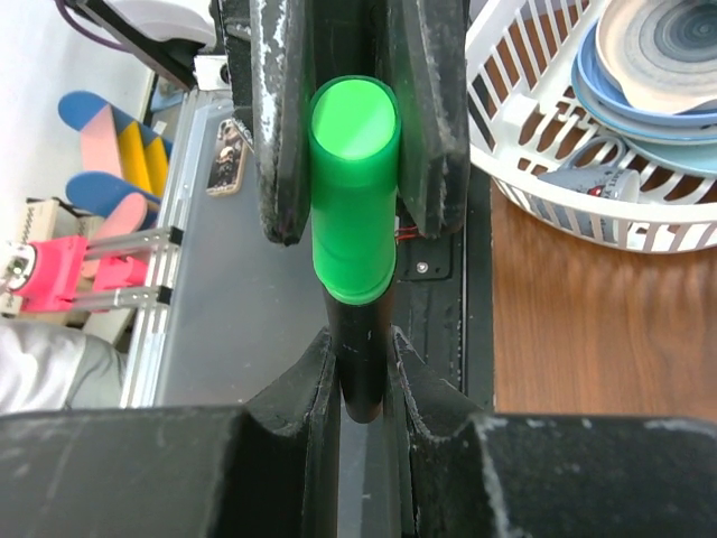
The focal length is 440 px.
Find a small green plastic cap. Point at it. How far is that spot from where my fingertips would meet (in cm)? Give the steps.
Where the fingertips would meet: at (363, 329), depth ≈ 14.9 cm
Small green plastic cap: at (354, 133), depth ≈ 6.9 cm
Ahead = object depth - fingertip depth = 6.9 - 14.9 = -8.0 cm
Right of the fingertips ≈ -0.1 cm
Down from the fingertips ≈ -4.0 cm
Total distance = √(ahead² + right² + down²) = √((-8.0)² + (-0.1)² + (-4.0)²) = 8.9 cm
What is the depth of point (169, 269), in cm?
77.8
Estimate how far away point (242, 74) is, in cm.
13.0
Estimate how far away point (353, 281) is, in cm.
9.0
